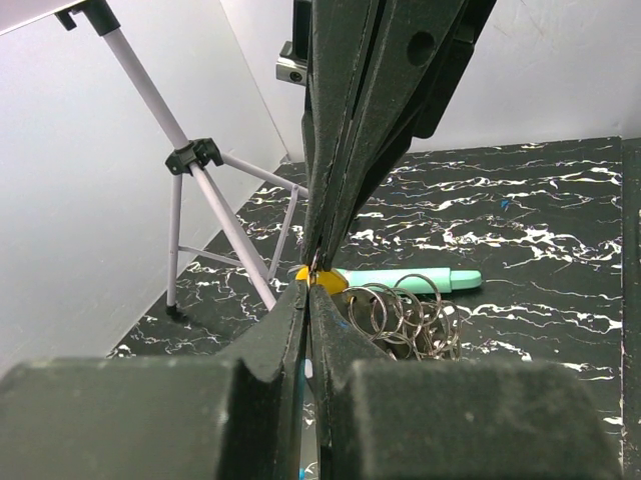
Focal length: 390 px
### Which is nearer to the camera, would you say: the spot at [571, 339] or the spot at [397, 389]? Reply in plain English.
The spot at [397, 389], it seems.

### the camera and the spot at [94, 244] less than 100 cm apart?
Yes.

### Need the closer of the spot at [152, 316] and the spot at [249, 32] to the camera. Reply in plain English.
The spot at [152, 316] is nearer the lens.

### Tell me the distance from the viewpoint to the spot at [578, 216]. Report lengths in centimetres. Reply in plain English.
52.3 cm.

### How far apart, point to point, are the spot at [94, 244] and the spot at [249, 32]? Report lengths in centimetres. Reply in plain English.
I'd say 54.9 cm.

